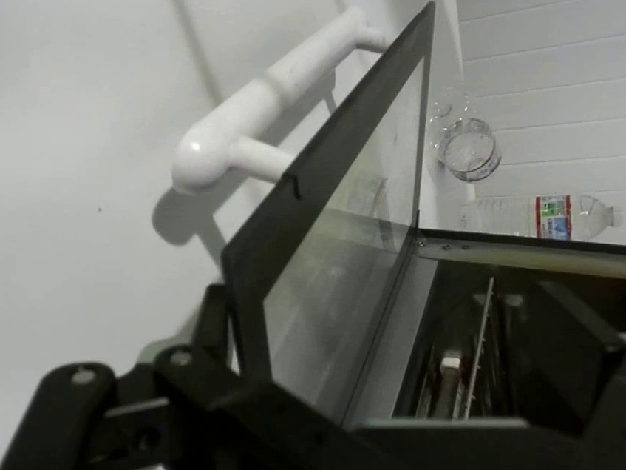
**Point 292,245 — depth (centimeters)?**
Looks like 17.1 centimeters.

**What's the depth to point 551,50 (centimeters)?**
I'd estimate 107.1 centimeters.

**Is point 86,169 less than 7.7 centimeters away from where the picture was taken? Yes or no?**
No

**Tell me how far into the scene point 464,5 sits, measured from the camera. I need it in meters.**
Roughly 1.064 meters from the viewpoint.

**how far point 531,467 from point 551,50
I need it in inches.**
Roughly 44.8 inches.

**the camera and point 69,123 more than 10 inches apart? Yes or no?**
No

